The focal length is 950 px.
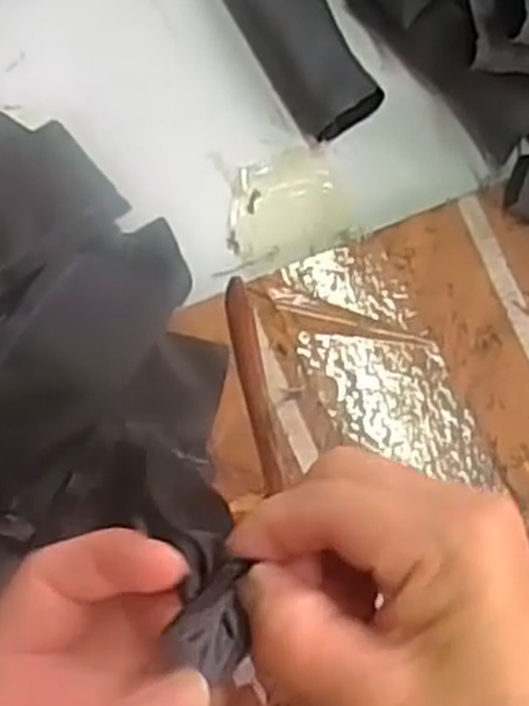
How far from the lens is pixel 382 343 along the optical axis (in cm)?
40.0

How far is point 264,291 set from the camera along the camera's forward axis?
1.339 feet

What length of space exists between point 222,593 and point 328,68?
0.864ft

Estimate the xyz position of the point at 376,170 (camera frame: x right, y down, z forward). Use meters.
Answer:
(0.050, -0.080, 0.435)

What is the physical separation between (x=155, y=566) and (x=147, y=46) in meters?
0.295

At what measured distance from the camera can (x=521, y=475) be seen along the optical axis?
0.384 m

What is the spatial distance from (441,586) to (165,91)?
0.992 ft

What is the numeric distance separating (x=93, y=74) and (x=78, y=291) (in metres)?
0.120

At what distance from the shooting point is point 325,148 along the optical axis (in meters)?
0.436

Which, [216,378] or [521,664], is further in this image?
[216,378]

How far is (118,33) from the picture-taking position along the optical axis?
0.457m

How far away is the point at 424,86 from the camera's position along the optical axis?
44.4 centimetres

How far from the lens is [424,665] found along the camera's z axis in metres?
0.211

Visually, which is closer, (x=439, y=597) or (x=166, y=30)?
(x=439, y=597)

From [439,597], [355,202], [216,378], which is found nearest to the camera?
[439,597]

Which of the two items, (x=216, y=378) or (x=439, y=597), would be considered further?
(x=216, y=378)

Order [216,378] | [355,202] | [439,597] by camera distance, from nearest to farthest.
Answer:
[439,597] < [216,378] < [355,202]

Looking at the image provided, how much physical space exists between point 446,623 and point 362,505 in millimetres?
35

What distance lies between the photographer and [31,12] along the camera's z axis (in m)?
0.464

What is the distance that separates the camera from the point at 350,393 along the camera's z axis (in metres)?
0.394

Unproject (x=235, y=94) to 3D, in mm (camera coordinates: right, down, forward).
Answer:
(-12, -115, 446)

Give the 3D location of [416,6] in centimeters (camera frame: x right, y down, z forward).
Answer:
(6.5, -14.6, 42.0)
